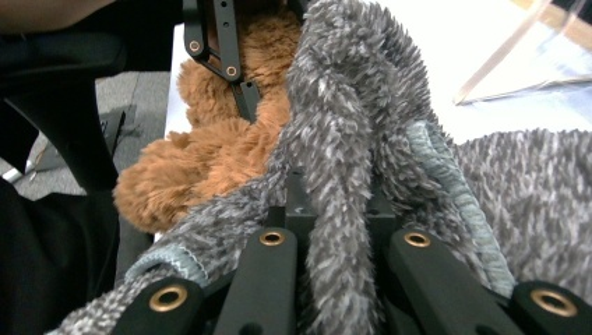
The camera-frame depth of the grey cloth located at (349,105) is 8.6 cm.
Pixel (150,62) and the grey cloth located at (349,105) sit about 134.4 cm from each other.
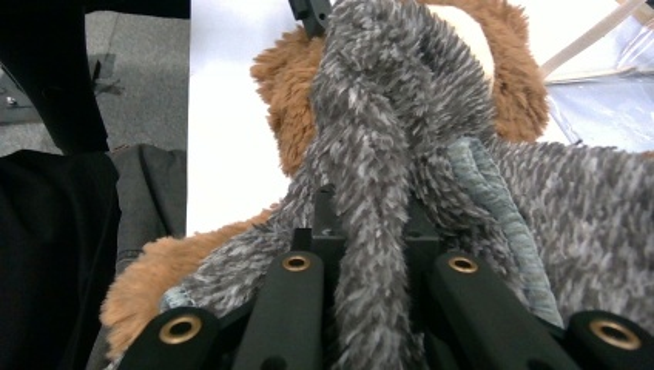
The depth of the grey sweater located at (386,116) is 8.8 cm.
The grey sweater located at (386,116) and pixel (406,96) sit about 1.3 cm from each other.
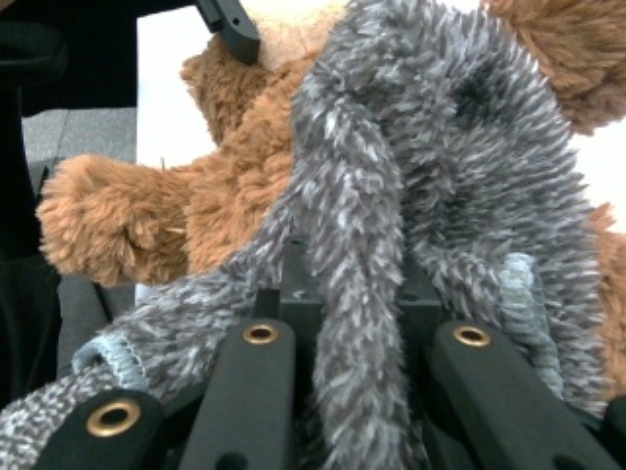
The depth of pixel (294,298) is 7.9 cm.
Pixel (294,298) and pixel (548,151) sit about 7.3 cm from each other.
